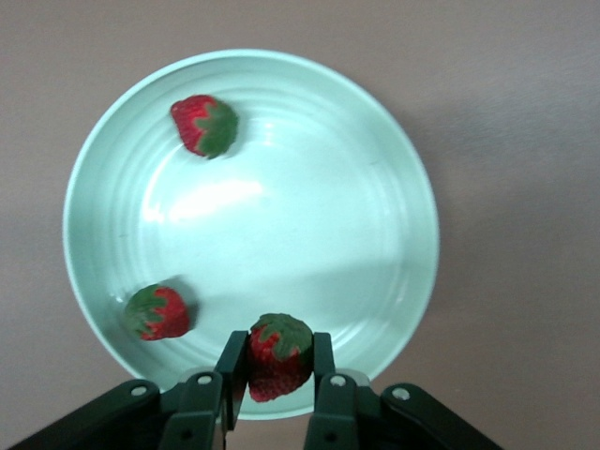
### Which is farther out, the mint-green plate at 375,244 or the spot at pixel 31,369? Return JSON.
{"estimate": "spot at pixel 31,369"}

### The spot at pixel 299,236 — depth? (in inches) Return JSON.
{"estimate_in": 8.3}

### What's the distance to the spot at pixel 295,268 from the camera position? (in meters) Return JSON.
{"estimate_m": 0.214}

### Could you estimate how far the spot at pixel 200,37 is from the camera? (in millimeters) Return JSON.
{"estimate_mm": 201}

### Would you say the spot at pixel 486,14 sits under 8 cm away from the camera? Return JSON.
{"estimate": false}

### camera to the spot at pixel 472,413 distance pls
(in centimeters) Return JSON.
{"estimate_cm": 22.9}

